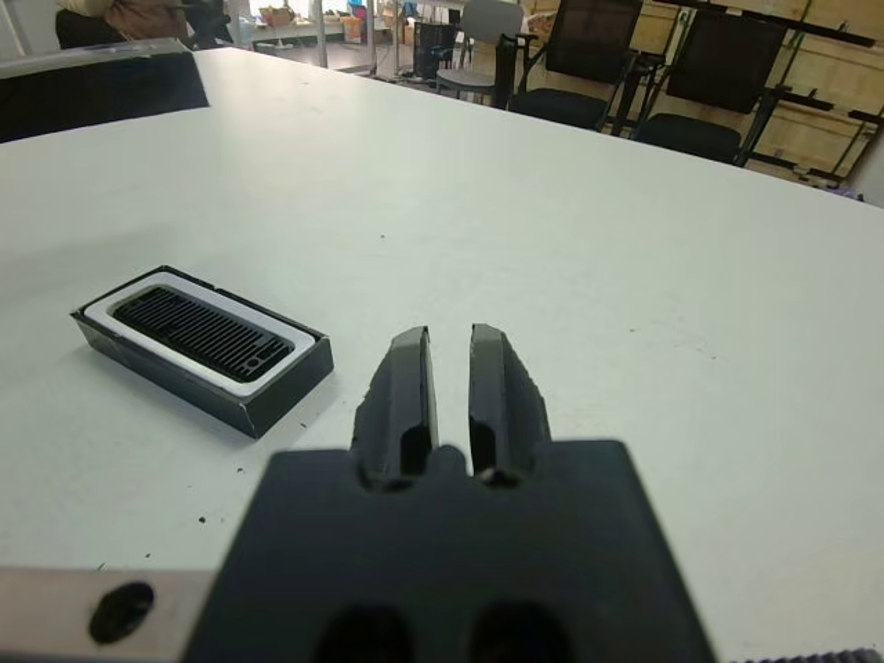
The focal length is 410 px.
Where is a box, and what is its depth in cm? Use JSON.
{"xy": [125, 323], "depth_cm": 18.1}
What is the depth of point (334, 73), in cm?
67.6
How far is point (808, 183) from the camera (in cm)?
224.5
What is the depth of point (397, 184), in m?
0.37
